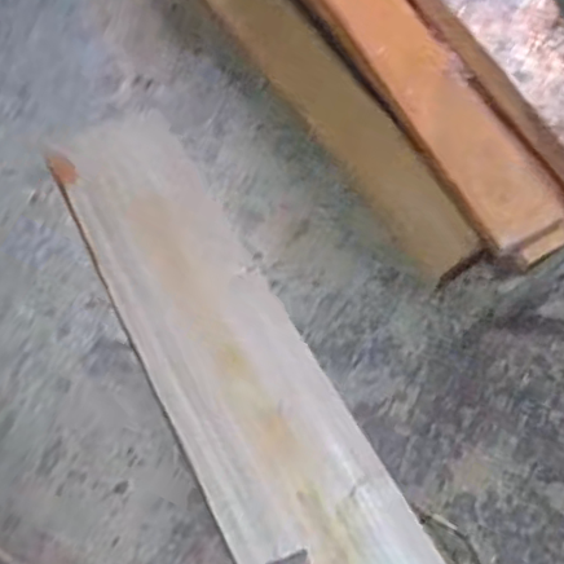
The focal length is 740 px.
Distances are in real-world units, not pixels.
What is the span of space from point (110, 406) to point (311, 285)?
0.450 m

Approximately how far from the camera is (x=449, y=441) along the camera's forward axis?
142.7 centimetres

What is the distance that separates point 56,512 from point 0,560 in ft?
0.395

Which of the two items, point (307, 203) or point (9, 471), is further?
point (307, 203)

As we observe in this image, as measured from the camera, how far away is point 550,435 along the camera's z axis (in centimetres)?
141.5

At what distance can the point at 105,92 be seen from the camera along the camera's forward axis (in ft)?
5.828

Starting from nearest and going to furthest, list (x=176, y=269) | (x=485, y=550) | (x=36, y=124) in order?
(x=176, y=269)
(x=485, y=550)
(x=36, y=124)

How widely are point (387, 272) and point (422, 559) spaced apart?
0.931 metres

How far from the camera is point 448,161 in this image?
61.45 inches

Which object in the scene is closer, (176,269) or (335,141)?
(176,269)

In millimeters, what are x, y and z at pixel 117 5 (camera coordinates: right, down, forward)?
(-409, -692, 1855)

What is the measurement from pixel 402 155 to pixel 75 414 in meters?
0.845

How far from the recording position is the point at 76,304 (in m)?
1.595

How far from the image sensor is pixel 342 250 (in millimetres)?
1610

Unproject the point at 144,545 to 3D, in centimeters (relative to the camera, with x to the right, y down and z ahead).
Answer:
(-23.8, 46.5, 141.8)

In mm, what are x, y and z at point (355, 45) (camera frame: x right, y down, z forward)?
(172, -560, 1699)

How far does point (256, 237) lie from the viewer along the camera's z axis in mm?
1662

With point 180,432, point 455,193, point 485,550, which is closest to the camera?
point 180,432

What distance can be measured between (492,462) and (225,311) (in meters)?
0.785

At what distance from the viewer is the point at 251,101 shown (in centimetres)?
174.6

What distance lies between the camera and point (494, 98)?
5.079 ft

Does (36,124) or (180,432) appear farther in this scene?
(36,124)

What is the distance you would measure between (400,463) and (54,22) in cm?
132.8
